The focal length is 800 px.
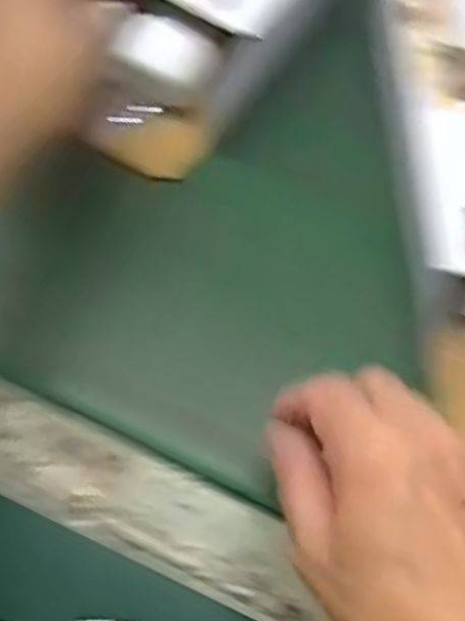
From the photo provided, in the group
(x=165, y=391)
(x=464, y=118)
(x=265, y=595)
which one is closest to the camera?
(x=265, y=595)

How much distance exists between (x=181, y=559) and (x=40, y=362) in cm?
22.2

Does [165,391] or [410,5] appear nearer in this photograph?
[410,5]

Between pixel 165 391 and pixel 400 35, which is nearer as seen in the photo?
pixel 400 35

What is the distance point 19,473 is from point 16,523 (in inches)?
0.86

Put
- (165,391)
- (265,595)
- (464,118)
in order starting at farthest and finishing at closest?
(165,391)
(464,118)
(265,595)

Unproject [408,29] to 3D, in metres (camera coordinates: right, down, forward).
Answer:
(0.092, -0.145, 0.432)

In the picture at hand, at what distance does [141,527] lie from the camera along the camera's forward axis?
352 mm

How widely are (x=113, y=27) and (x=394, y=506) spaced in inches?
12.21

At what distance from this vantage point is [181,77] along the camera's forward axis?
1.455 feet

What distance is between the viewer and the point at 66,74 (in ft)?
1.241

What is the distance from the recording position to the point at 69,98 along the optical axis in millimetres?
382

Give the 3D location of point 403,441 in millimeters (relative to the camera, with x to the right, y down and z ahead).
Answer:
(57, 44, 261)

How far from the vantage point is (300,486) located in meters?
0.278

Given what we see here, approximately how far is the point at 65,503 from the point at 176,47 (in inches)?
9.50

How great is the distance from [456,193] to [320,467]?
0.175m

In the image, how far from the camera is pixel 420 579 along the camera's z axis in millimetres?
232

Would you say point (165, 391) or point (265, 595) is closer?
point (265, 595)

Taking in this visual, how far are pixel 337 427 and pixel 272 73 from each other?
10.50 inches

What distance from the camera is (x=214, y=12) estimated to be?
0.424m

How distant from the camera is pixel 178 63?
0.440 metres

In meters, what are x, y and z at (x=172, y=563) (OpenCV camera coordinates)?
(-0.027, 0.112, 0.346)

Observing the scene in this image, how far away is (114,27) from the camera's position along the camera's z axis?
445mm
